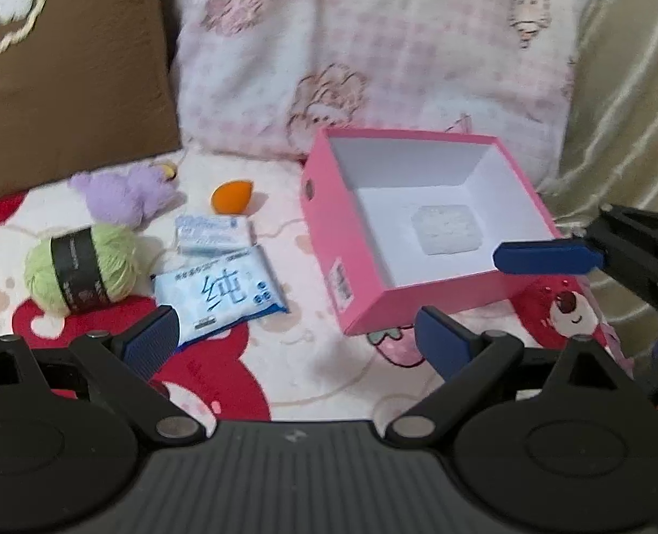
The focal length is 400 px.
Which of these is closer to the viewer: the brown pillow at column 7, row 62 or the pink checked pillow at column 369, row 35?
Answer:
the brown pillow
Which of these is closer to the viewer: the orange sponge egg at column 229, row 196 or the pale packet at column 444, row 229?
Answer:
the orange sponge egg
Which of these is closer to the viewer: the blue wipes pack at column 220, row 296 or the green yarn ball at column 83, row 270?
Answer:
the green yarn ball
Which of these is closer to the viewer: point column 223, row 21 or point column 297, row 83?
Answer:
point column 223, row 21
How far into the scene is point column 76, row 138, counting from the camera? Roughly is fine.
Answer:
38 centimeters
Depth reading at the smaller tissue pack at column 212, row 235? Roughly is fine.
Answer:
43 centimeters
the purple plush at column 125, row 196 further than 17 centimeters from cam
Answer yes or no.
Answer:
yes
